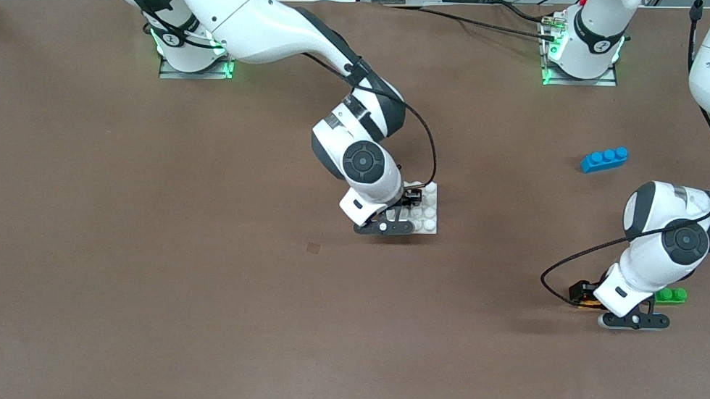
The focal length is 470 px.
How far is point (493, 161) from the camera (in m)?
1.186
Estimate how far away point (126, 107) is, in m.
1.238
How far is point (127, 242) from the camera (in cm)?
111.4
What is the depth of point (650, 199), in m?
0.771
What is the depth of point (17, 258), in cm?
110.4
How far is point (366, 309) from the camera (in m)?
1.062
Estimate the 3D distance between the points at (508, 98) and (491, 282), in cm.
50.0
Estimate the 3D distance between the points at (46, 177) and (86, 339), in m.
0.437
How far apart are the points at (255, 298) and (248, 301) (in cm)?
1.7
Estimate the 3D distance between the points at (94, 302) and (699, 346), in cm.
134.6
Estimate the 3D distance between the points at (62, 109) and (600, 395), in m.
1.480
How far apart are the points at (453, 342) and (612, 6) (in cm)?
82.3
